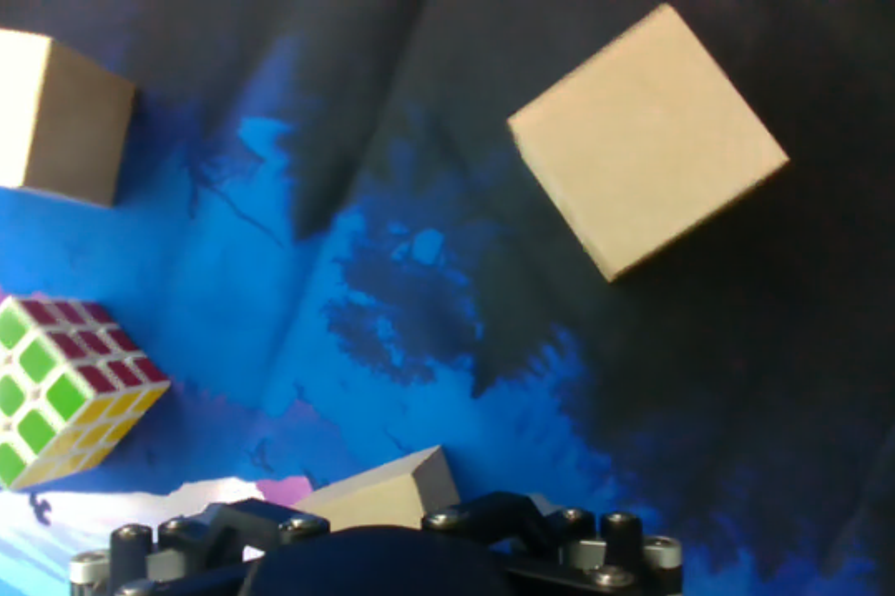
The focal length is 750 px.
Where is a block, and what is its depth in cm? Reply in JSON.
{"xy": [646, 143], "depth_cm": 22.6}
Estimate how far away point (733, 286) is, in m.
0.274
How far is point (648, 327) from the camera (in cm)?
28.1
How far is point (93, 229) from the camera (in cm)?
34.4
